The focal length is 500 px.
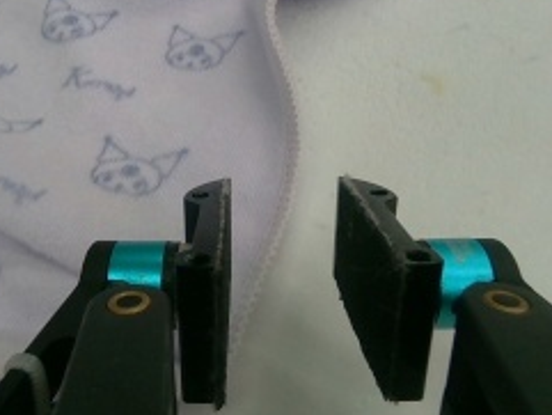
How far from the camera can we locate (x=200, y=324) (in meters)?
0.075

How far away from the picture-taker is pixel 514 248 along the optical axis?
140 millimetres

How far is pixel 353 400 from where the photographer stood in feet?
0.388

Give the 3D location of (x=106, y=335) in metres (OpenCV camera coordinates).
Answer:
(-0.022, 0.017, 0.063)

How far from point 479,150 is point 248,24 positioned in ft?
0.272

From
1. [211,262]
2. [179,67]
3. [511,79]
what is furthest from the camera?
[511,79]

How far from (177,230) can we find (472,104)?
11.1 cm

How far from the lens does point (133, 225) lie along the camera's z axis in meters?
0.114

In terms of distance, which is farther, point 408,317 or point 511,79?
point 511,79

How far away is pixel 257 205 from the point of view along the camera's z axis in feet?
0.403

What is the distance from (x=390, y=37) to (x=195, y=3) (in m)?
0.073

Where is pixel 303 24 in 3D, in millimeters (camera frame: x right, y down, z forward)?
(10, -71, 193)

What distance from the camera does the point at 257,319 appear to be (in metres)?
0.129

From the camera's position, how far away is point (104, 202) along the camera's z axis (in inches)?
4.67

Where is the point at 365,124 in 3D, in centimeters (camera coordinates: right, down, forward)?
(2.9, -2.7, 16.5)

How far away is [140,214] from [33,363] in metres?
0.058

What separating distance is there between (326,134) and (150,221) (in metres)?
0.071

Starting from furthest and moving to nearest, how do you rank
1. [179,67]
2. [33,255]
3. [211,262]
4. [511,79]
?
[511,79] > [179,67] > [33,255] > [211,262]

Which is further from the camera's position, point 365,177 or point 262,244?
point 365,177

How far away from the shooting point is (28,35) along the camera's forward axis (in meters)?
0.162

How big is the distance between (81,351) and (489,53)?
0.570 ft

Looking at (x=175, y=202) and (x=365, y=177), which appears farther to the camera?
(x=365, y=177)

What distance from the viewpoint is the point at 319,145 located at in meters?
0.160
